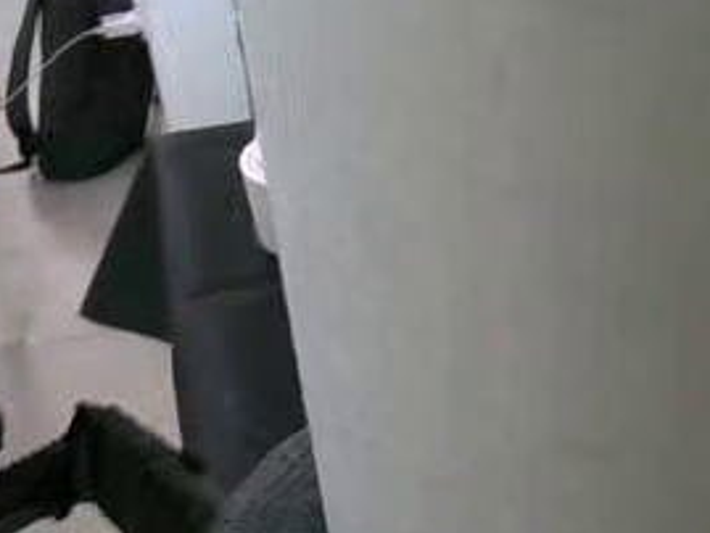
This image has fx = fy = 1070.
Input: Which is more close to camera, the spot at pixel 14,513 or the spot at pixel 323,423? Tell me briefly.
Output: Looks like the spot at pixel 323,423.
Input: Can you measure the spot at pixel 442,486 to the spot at pixel 352,344? Tell me briefly.
Output: They're about 8 millimetres apart.
Input: Can you tell how far the spot at pixel 352,344 is from the camera? Tell me briefly.
Output: About 53 millimetres from the camera.
Input: What distance separates the spot at pixel 698,220 from the spot at pixel 14,513? Tell me briefly.
Output: That's roughly 220 millimetres.
Input: Checking: how far is the spot at pixel 698,220 from my camera right now? Tell me briefly.
Output: 47 millimetres from the camera.
Input: dist the spot at pixel 434,244 to the spot at pixel 624,360? Tell me briefly.
Output: It comes to 10 millimetres.
